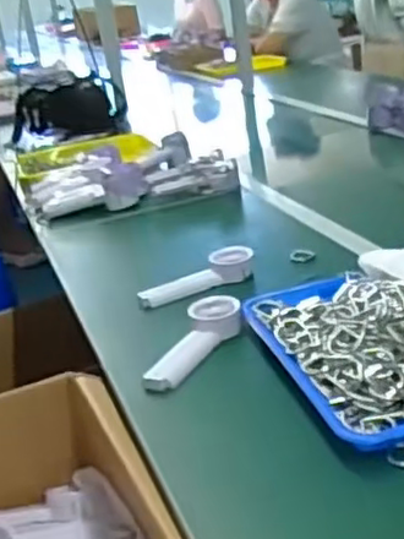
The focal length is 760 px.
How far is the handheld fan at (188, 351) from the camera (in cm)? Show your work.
Edges: (142, 385), (239, 300)
Real span ≈ 14.6 cm
Span in pixels = √((239 − 142)² + (385 − 300)²) = 129 px
Depth = focal length × real span ÷ span in pixels = 760 × 14.6 ÷ 129 = 86.0 cm
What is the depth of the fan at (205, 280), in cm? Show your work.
Edges: (137, 293), (253, 258)
Real span ≈ 16.9 cm
Span in pixels = √((253 − 137)² + (293 − 258)²) = 121 px
Depth = focal length × real span ÷ span in pixels = 760 × 16.9 ÷ 121 = 106.1 cm
